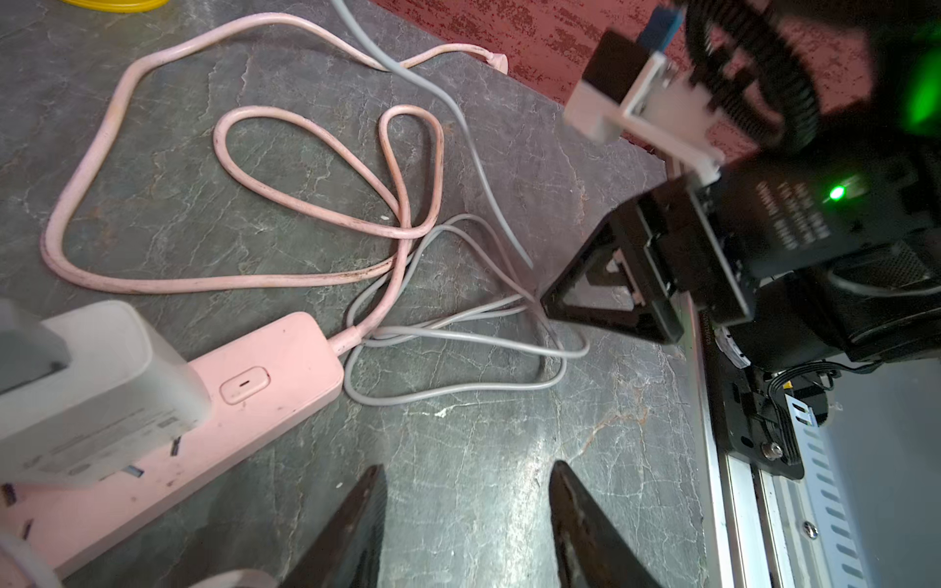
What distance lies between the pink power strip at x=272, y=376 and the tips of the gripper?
Approximately 109 mm.

